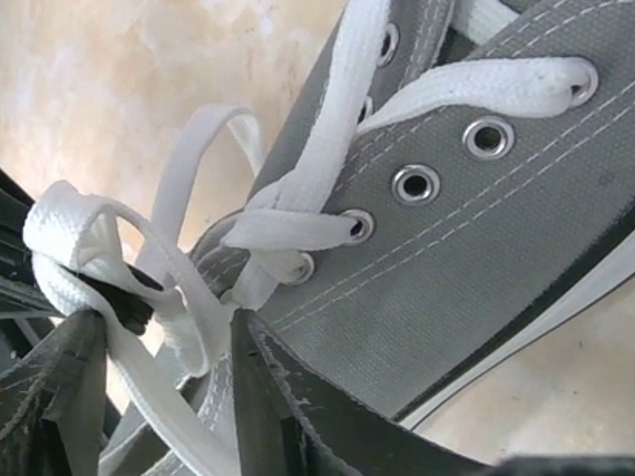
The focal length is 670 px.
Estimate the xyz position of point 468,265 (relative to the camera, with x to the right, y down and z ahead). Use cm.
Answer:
(3.1, 0.6, 14.9)

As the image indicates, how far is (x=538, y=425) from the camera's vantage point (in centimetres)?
18.1

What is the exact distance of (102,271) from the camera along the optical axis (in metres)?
0.137

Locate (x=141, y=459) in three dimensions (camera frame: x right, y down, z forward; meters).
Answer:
(-0.051, 0.064, 0.187)

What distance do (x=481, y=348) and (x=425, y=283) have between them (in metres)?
0.021

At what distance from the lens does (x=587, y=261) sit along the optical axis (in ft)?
0.483

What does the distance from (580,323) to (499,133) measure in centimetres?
6.1

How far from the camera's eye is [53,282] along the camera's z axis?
132 millimetres

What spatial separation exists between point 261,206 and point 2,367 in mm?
292

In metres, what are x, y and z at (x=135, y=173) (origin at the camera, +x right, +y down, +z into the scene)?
(-0.080, -0.028, 0.285)

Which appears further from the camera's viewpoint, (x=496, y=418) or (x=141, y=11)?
(x=141, y=11)

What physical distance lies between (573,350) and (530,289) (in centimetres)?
3.4

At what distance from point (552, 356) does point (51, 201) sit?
12.6 centimetres

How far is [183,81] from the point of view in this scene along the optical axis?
10.33 inches

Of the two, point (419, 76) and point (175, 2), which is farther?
point (175, 2)

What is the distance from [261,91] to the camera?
236 millimetres

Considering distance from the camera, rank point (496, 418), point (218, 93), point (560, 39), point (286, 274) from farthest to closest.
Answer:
point (218, 93) → point (496, 418) → point (286, 274) → point (560, 39)

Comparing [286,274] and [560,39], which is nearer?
[560,39]

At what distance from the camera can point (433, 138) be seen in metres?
0.139

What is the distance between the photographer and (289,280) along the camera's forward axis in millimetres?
154

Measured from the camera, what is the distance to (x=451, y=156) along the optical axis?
141 mm

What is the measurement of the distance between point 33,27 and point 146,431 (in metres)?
0.251

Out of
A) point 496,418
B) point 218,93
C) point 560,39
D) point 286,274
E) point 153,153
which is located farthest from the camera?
point 153,153
